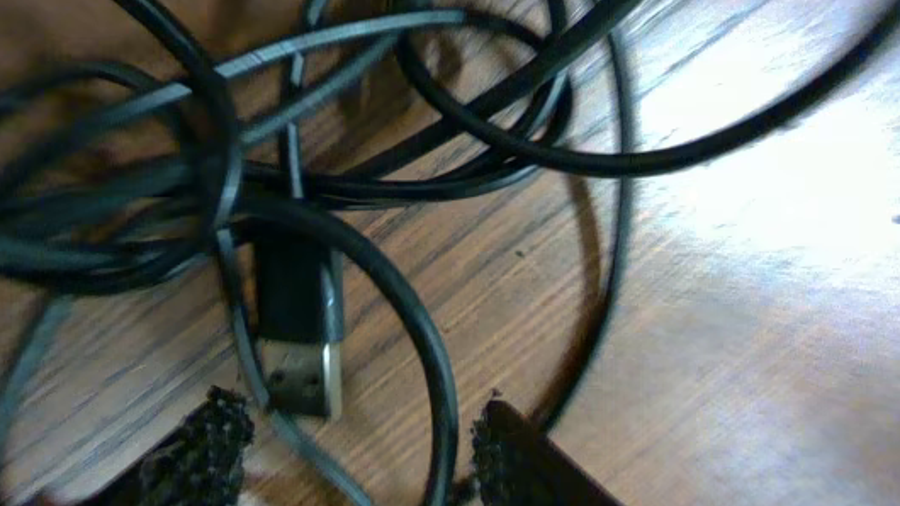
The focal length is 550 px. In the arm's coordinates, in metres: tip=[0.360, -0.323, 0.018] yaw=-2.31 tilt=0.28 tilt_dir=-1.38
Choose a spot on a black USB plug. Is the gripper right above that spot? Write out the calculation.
Black USB plug: pixel (299, 275)
Going straight down, the gripper lands at: (348, 364)
Error right in the image ≈ -0.010 m
Error up in the image ≈ 0.022 m
Image right, in the arm's axes = (cos(yaw), sin(yaw)) = (cos(-2.31), sin(-2.31)) = (-0.674, -0.739)
Image up, in the arm's axes = (-sin(yaw), cos(yaw)) = (0.739, -0.674)
Move = error right · image right + error up · image up = -0.010 · (-0.674, -0.739) + 0.022 · (0.739, -0.674) = (0.023, -0.007) m
New position = tip + move = (0.360, -0.323) + (0.023, -0.007) = (0.383, -0.330) m
Distance to move = √(0.023² + (-0.007)²) = 0.024 m
Lined up (within 0.02 m)? 0.024 ≥ 0.02, so no
